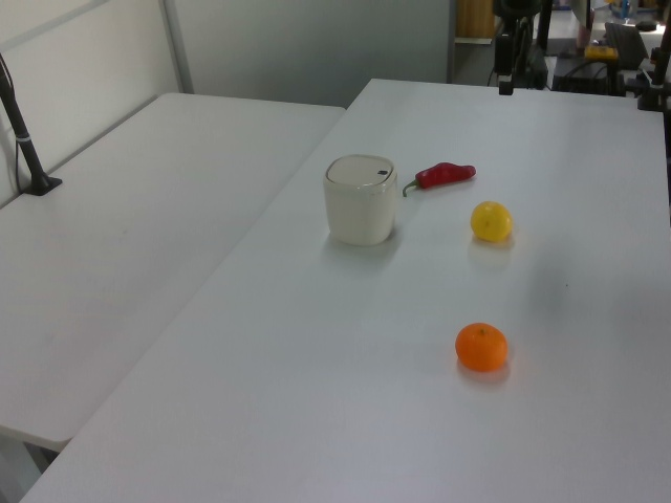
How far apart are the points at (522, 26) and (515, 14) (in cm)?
4.5
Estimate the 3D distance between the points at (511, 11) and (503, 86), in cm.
11.4
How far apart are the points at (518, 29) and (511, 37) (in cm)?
3.7
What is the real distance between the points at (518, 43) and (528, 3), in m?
0.061
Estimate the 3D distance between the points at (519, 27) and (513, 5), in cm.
4.1
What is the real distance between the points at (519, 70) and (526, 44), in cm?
5.1
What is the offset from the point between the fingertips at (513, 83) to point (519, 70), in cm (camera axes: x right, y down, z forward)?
1.7, -2.7, 2.3
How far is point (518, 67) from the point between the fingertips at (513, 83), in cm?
4.1
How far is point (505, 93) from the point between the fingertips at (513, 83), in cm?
4.6
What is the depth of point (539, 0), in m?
0.951
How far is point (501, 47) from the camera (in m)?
0.961
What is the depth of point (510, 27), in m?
0.969
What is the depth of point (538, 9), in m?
0.959
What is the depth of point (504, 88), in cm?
101.6
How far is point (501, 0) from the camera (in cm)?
95.4
